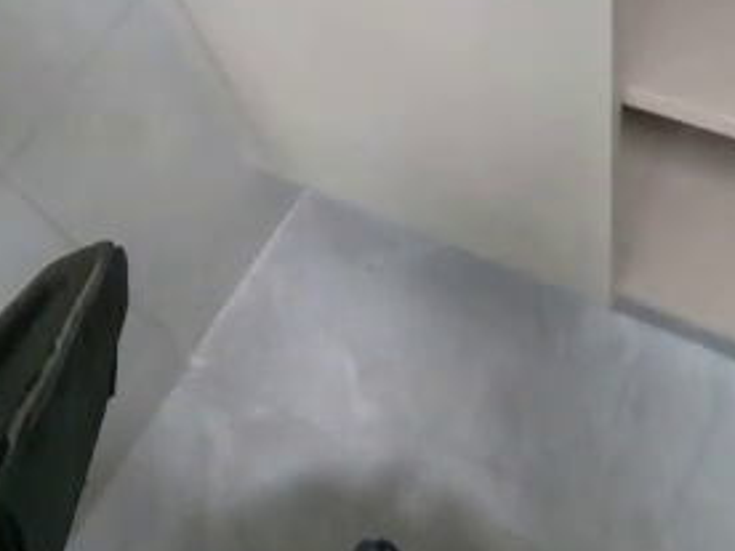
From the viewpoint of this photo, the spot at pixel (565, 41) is 18.1 inches away.
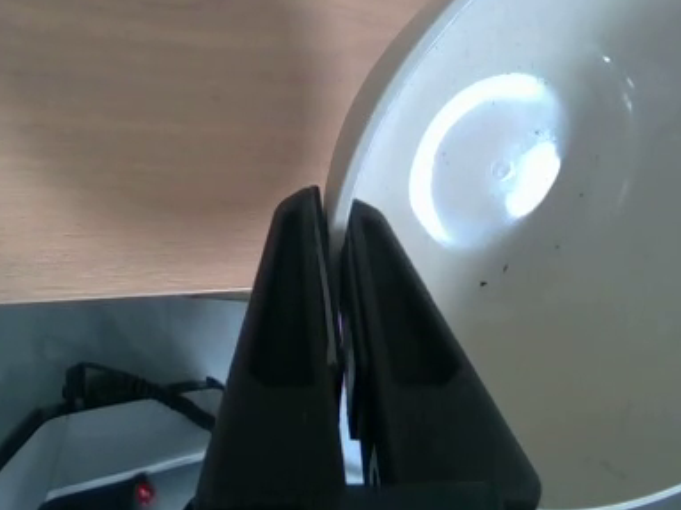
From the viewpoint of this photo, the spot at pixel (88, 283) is 7.2 inches away.
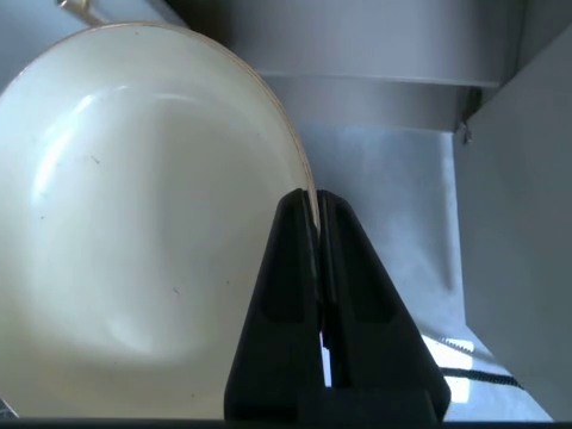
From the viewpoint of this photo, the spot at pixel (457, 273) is 33.7 inches away.
